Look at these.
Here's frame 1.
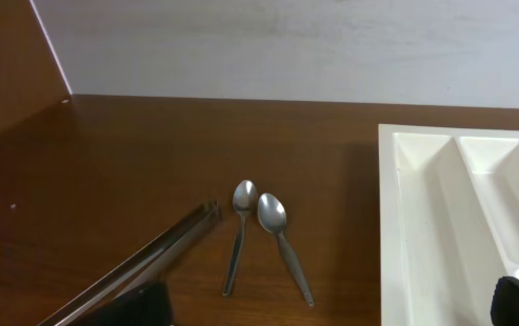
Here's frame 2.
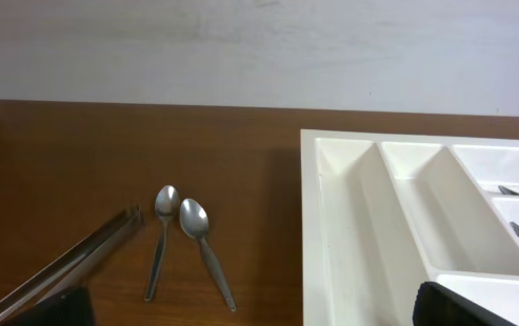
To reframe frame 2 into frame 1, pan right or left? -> Left
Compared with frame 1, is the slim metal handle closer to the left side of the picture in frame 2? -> Yes
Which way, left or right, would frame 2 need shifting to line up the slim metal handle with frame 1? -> Right
